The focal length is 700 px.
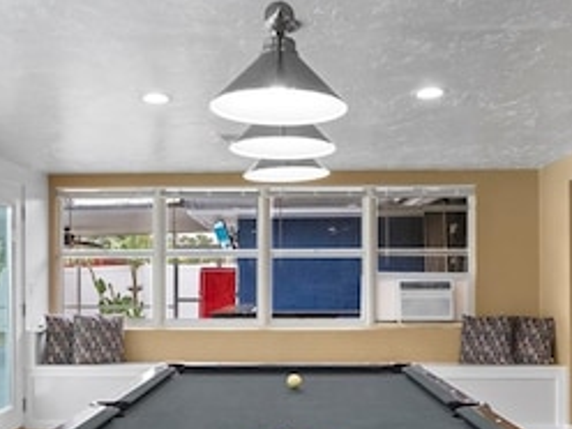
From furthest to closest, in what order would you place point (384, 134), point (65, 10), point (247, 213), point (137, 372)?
point (247, 213), point (137, 372), point (384, 134), point (65, 10)

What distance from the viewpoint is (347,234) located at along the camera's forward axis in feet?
27.2

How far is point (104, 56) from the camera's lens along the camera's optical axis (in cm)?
314

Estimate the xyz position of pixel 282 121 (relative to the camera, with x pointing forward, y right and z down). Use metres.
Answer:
(1.93, -0.01, -0.25)

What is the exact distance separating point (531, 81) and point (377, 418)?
6.76 feet

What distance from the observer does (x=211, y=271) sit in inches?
274

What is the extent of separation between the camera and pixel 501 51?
3.13 meters

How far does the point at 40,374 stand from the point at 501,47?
15.0ft

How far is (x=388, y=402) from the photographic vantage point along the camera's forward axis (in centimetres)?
269

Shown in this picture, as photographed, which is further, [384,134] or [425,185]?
[425,185]

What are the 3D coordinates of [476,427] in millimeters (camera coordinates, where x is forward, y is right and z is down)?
(2105, 587, 663)

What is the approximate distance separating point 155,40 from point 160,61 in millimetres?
267

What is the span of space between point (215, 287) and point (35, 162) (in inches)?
87.0

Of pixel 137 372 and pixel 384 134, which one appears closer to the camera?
pixel 384 134

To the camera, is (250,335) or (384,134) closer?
(384,134)

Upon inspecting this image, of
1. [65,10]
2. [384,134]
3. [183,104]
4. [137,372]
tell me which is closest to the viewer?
[65,10]

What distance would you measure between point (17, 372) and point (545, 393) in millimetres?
4434

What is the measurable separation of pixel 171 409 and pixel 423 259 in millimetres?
4352

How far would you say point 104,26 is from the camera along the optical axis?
2.79 meters

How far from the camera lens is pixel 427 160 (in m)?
5.87

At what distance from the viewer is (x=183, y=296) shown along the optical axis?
21.5ft

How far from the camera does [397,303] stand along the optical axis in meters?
6.40

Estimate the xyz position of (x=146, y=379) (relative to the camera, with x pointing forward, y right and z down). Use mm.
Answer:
(3096, -635, 754)
